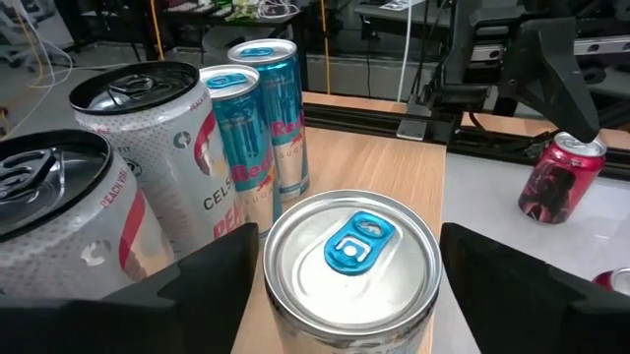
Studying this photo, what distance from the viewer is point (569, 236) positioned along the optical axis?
0.434m

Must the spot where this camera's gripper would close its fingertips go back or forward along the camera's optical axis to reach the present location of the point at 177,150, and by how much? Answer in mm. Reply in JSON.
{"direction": "forward", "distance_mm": 26}

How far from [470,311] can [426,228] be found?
25 millimetres

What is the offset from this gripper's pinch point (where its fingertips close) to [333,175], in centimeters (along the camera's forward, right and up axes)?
(21.7, 0.6, 2.4)

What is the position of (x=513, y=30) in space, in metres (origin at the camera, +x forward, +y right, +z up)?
(0.212, 0.132, 0.101)

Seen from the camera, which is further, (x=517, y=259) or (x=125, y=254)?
(x=125, y=254)

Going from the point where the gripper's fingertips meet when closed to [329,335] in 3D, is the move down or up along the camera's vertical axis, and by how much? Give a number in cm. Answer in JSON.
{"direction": "down", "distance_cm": 1.9}

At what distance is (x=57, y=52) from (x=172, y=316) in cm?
446.5

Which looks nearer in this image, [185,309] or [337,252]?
[185,309]

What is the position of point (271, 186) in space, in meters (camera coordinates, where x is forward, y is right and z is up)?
(0.232, -0.034, -0.005)

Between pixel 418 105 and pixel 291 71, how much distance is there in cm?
51.8

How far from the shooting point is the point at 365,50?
3.256 m

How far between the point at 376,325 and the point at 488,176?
537mm

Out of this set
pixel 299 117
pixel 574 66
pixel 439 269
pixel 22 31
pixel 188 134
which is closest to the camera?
pixel 439 269

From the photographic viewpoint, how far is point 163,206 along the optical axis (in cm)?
14.7

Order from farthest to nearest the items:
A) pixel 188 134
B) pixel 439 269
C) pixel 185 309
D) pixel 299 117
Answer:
pixel 299 117 → pixel 188 134 → pixel 439 269 → pixel 185 309

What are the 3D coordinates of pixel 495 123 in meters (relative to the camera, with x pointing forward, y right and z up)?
(0.656, 0.368, 0.117)

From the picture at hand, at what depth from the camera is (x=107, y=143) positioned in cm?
9.9

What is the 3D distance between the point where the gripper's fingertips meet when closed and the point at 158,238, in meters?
0.070

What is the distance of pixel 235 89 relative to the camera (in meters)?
0.183

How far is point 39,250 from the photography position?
0.265 feet

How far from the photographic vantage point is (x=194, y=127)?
0.451ft

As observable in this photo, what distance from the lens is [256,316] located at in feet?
0.706

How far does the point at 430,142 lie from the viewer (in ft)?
1.977

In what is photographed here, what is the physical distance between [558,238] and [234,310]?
1.633 feet

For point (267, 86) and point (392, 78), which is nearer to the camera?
point (267, 86)

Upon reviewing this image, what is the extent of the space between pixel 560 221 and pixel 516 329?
47.8cm
